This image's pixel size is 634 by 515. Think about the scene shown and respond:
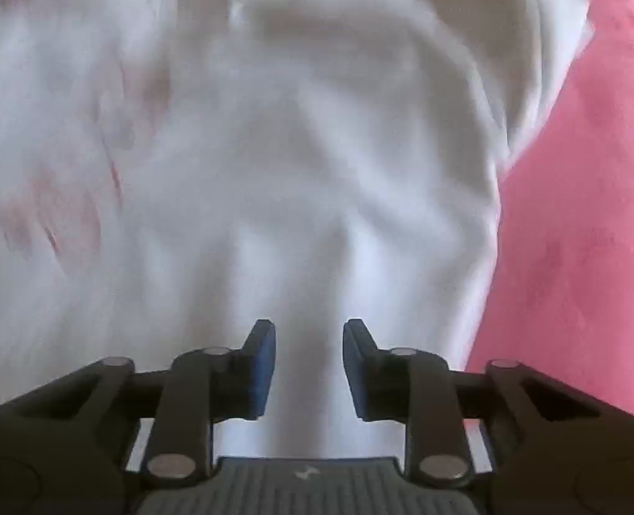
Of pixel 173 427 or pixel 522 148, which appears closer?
pixel 173 427

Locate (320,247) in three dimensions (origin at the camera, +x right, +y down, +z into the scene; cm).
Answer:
(0.1, -0.3, 16.7)

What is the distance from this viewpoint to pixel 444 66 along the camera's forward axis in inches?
7.67

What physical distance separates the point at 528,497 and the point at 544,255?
0.426ft

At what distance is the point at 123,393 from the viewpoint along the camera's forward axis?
79 millimetres

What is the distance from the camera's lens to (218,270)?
0.170m

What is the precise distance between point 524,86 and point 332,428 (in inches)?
6.49

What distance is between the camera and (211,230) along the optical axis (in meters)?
0.179

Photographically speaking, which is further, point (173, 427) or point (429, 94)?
point (429, 94)

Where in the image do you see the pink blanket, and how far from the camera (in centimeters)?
(594,212), 16.7 centimeters

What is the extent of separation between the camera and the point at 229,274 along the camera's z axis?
0.550ft

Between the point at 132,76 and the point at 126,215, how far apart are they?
3.75 inches

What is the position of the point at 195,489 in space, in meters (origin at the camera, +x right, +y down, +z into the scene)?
(-0.016, 0.031, 0.054)

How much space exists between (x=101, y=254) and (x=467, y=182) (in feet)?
0.510

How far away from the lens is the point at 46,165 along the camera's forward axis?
0.694 feet

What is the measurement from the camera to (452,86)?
0.190m

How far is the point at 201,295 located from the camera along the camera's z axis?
0.167 meters

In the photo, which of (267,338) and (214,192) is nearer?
(267,338)
